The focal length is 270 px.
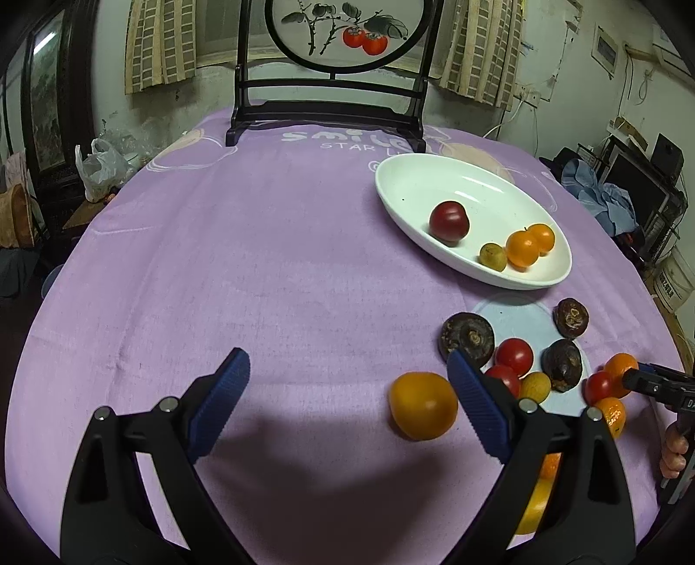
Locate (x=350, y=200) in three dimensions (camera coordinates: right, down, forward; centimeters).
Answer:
(0.3, -8.2, 28.2)

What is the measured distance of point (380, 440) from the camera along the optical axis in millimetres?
127

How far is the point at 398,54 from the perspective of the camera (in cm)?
32.3

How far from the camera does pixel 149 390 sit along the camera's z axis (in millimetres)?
119

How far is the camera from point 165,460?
43 mm

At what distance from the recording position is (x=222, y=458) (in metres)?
0.10

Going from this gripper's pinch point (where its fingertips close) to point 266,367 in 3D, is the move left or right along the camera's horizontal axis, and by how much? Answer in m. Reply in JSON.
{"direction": "left", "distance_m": 0.048}

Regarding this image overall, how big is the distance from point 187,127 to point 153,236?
1.04m

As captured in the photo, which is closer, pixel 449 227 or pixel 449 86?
pixel 449 227

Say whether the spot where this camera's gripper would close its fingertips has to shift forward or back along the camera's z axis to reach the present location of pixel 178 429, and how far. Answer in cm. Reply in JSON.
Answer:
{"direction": "back", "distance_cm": 7.2}

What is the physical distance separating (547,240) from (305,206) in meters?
0.28

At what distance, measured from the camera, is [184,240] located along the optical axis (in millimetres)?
204

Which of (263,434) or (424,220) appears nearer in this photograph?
(263,434)

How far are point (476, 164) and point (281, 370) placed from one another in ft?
1.58

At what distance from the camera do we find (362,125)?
0.48 metres

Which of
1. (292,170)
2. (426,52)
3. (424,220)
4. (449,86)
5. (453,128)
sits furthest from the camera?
(453,128)

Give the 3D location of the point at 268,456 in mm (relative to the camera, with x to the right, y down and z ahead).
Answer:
(-41, 94, 112)

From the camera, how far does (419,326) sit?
184 mm

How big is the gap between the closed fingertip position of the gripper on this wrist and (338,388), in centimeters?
3.5

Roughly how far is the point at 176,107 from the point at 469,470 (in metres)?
1.35

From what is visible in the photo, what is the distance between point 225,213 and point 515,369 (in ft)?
0.91

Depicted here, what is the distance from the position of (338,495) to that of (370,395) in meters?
0.06

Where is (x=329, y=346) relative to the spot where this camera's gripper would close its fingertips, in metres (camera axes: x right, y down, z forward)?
(-0.011, 0.009, 0.033)

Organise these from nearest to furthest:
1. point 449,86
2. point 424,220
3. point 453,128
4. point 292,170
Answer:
point 424,220
point 292,170
point 449,86
point 453,128

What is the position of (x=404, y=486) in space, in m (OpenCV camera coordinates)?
(0.031, 0.113, 0.108)

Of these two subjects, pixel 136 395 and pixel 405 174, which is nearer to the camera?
pixel 136 395

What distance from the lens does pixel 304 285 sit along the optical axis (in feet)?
0.64
